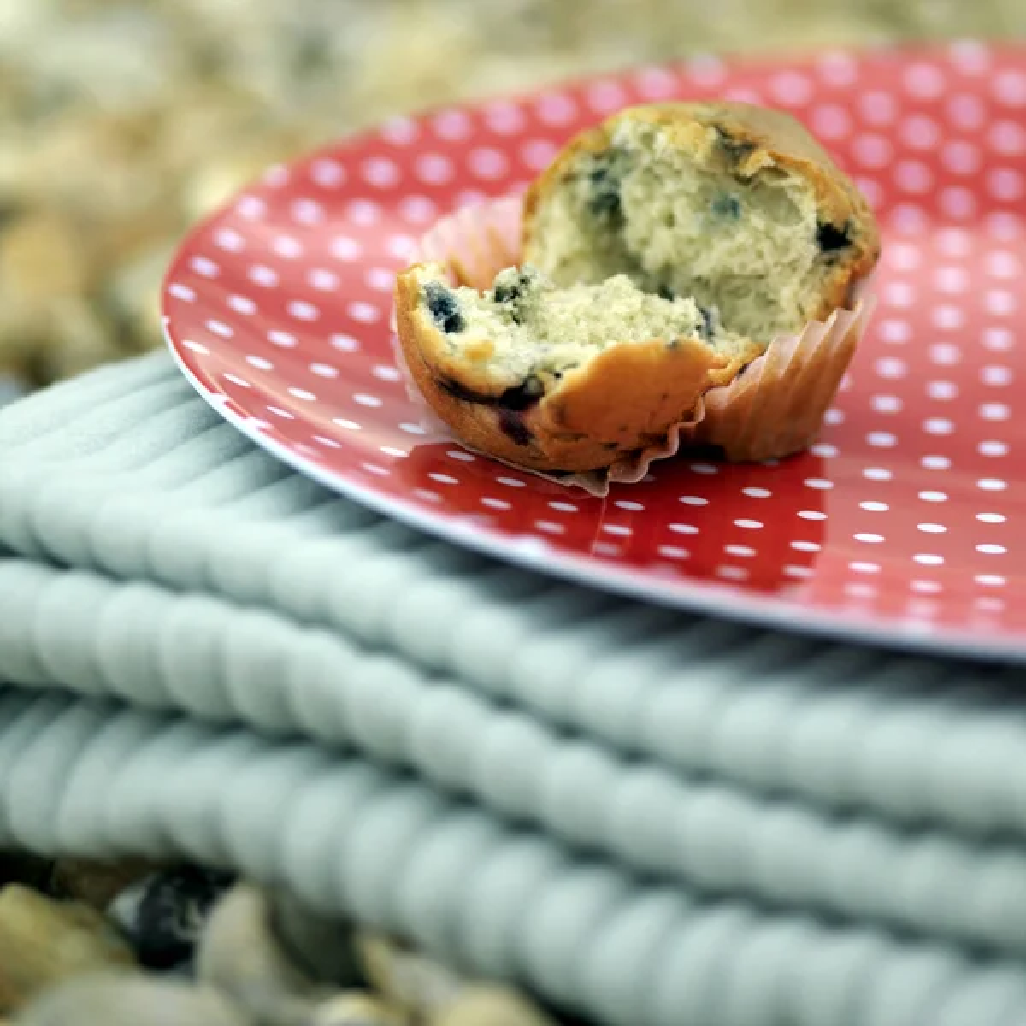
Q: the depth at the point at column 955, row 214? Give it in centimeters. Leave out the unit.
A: 54.0
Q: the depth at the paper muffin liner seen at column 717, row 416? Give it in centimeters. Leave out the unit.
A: 40.3
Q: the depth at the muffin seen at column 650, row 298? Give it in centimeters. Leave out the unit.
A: 41.8
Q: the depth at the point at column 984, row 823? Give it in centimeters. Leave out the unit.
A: 31.7
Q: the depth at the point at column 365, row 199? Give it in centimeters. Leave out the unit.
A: 50.8
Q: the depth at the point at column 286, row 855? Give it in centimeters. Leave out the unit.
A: 33.2
